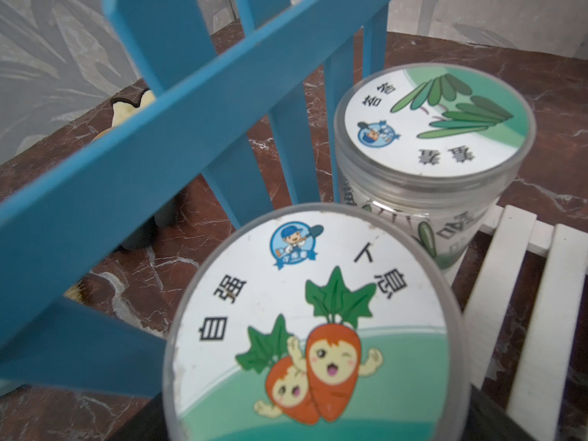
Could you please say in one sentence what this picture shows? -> Two round containers with illustrated lids stand beside blue and white slatted structures, above a reddish-brown marbled surface.
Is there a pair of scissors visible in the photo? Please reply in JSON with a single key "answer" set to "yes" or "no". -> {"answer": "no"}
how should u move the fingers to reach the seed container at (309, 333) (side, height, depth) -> The move is 0.1 inches to the left, 1.4 inches up and 0.5 inches back.
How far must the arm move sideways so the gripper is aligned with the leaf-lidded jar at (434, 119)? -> Should be 1.9 inches to the right.
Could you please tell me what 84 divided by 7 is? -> It is 12.
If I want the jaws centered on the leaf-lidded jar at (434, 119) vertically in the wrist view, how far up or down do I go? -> Around 3.1 inches up, I think.
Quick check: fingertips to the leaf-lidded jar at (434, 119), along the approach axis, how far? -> It's 2.4 inches.
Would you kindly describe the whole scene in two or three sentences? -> In the foreground is a round container whose lid shows smiling cartoon carrots, and behind it is a clear-sided container with long green leaves drawn on its lid. Blue slats cross the left side of the view, and white slats are visible at the right. Beneath them is a reddish-brown marbled surface, with a pale grey patterned surface in the background.
